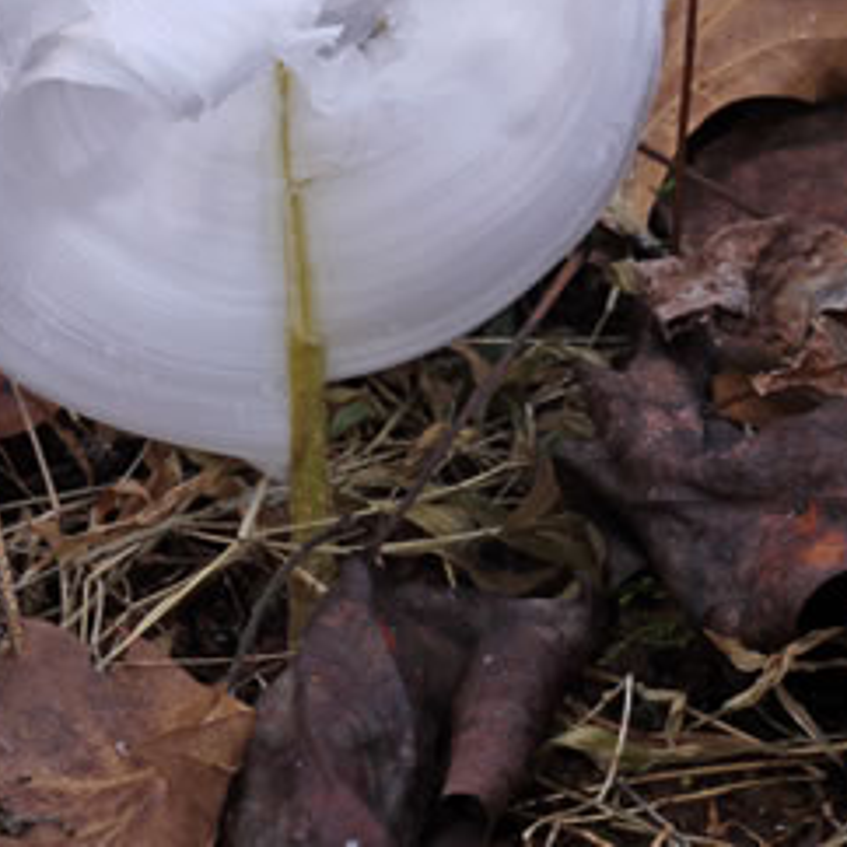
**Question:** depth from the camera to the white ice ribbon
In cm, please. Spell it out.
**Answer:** thirty-three centimetres

